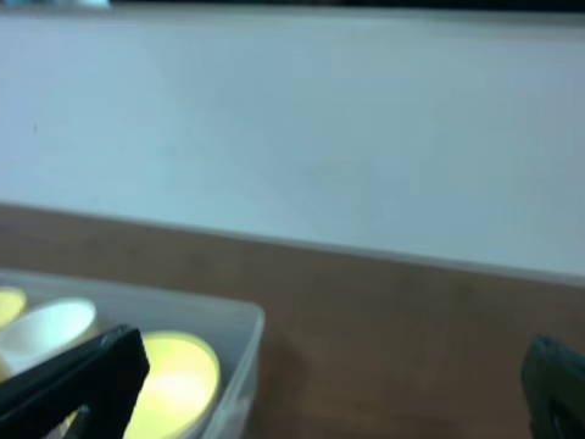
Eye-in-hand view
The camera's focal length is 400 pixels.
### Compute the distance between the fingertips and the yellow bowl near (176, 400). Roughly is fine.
32 centimeters

